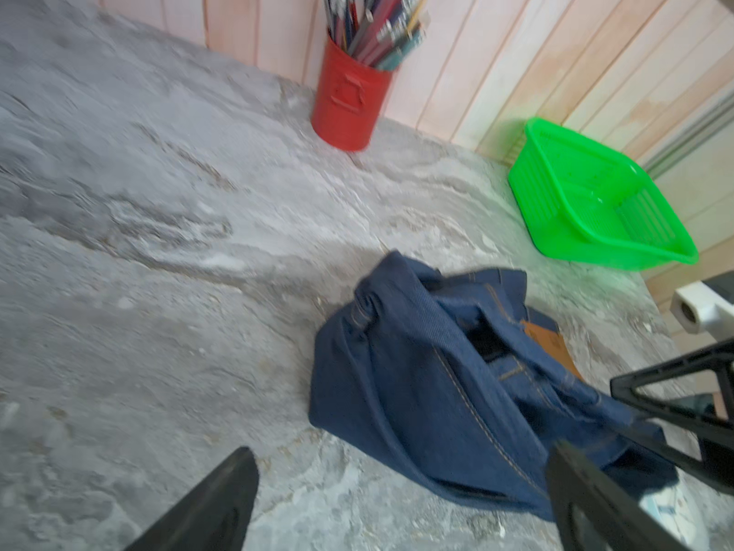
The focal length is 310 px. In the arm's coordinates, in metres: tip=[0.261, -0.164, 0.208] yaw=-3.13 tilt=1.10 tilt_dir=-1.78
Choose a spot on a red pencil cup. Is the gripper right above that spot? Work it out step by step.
Red pencil cup: pixel (353, 87)
Where the gripper would land: (297, 489)
Gap right in the image ≈ -0.014 m (measured parallel to the ground, though from here the point appears right of the landing spot)
Gap up in the image ≈ 0.390 m
Image right, in the arm's axes = (cos(yaw), sin(yaw)) = (cos(-3.13), sin(-3.13)) = (-1.000, -0.012)
Image up, in the arm's axes = (-sin(yaw), cos(yaw)) = (0.012, -1.000)
Move = gap right × image right + gap up × image up = -0.014 × (-1.000, -0.012) + 0.390 × (0.012, -1.000) = (0.019, -0.390) m
Goal = tip + move = (0.261, -0.164) + (0.019, -0.390) = (0.280, -0.554) m
Distance to move = √(0.019² + (-0.390)²) = 0.390 m
Lined up (within 0.02 m)? 0.390 ≥ 0.02, so no
